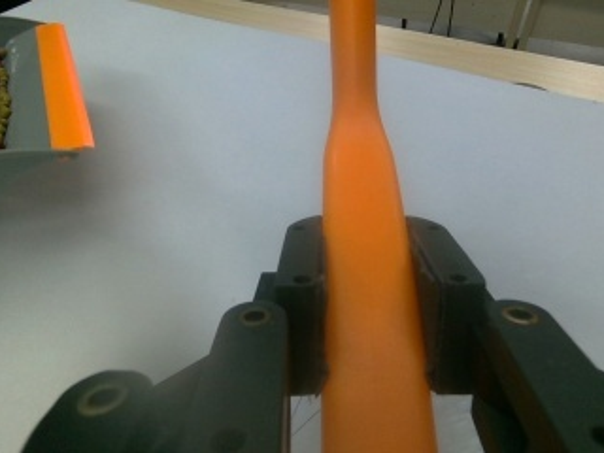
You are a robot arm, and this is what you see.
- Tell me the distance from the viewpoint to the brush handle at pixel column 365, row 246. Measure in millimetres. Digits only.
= 95
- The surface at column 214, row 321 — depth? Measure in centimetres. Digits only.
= 19.1
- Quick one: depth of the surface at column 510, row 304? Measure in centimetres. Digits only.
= 7.1
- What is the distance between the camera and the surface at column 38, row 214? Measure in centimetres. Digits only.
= 24.9
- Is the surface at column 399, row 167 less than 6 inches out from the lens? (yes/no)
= no
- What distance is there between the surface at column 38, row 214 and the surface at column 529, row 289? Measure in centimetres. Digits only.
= 27.2
